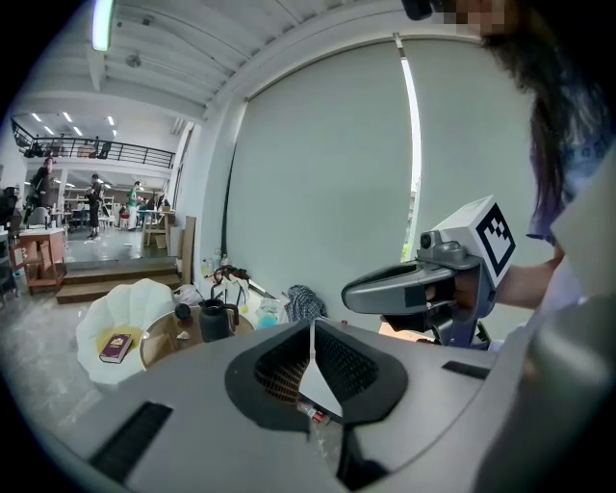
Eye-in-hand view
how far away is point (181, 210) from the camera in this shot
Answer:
The depth is 2087 millimetres.
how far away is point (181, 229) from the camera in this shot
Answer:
The depth is 1923 millimetres.
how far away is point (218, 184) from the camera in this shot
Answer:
The depth is 1363 millimetres.
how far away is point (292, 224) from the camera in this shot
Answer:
The depth is 890 millimetres.
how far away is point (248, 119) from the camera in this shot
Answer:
The depth is 1223 millimetres.
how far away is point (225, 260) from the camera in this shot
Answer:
The depth is 1371 millimetres.
